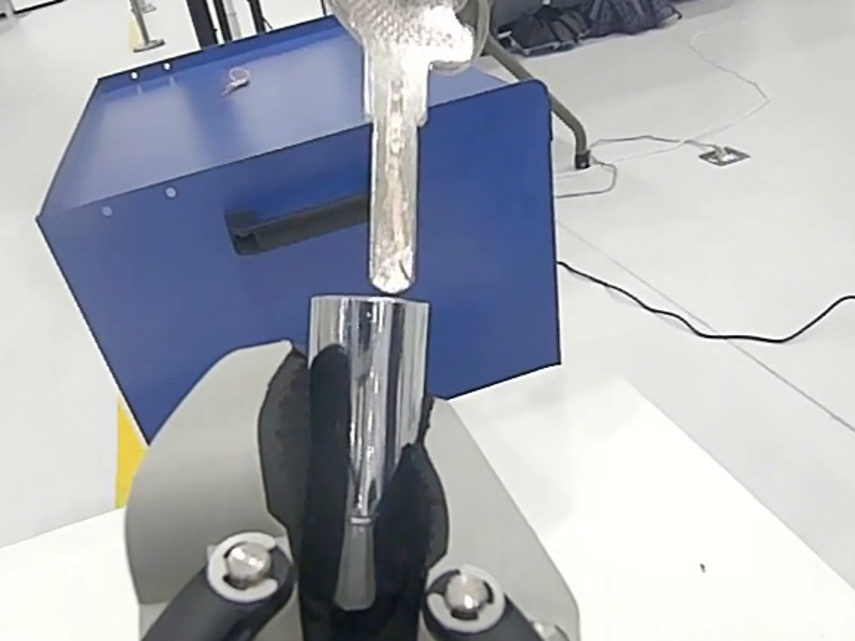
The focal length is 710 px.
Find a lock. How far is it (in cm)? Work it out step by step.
Pixel: (369, 424)
Opposite edges: (369, 296), (369, 603)
Size in the image = 603 - 296 = 307 px
Physical size ≈ 5.1 cm
Depth = focal length * physical size / size in the image = 710 * 5.1 / 307 = 11.8 cm
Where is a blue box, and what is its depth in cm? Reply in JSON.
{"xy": [299, 213], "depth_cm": 53.6}
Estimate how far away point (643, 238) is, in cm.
204.7
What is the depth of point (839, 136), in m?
2.336
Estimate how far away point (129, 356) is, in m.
0.588
